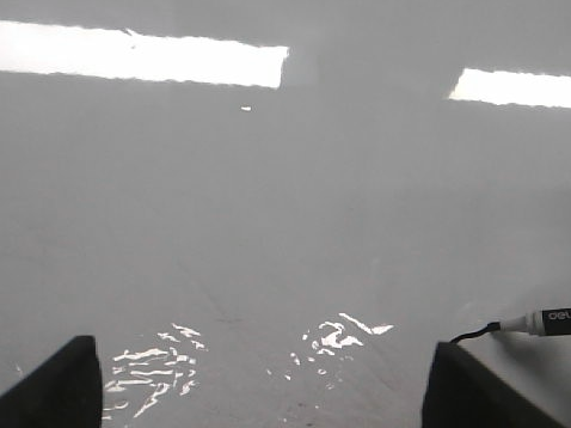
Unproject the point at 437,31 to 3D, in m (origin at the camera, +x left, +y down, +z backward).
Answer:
(-0.093, -0.112, -0.366)

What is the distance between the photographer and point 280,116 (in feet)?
0.990

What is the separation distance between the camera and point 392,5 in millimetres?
352

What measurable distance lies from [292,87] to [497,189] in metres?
0.150

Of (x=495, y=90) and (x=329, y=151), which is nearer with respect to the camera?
(x=329, y=151)

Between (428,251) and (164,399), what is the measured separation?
0.547ft

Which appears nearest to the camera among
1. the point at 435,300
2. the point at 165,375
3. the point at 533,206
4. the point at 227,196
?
the point at 165,375

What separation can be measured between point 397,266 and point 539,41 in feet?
0.677

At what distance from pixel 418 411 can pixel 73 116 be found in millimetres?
224

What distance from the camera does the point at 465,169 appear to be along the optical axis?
14.14 inches

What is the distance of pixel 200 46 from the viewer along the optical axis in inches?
11.26

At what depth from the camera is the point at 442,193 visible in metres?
0.347

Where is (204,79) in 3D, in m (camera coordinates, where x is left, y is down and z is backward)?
(0.039, -0.065, -0.285)

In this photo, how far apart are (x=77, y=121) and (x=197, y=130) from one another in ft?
0.180

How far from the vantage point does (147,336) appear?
25.0cm

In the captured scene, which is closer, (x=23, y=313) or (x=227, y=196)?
(x=23, y=313)

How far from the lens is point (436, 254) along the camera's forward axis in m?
0.336

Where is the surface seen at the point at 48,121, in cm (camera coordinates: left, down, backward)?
(10.0, -3.9, -24.6)

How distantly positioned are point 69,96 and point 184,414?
145 millimetres

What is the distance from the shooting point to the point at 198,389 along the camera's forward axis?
0.257 meters

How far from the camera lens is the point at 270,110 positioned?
300mm

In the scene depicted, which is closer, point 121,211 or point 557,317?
point 121,211

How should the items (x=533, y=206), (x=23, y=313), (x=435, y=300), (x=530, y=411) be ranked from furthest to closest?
(x=533, y=206), (x=435, y=300), (x=23, y=313), (x=530, y=411)
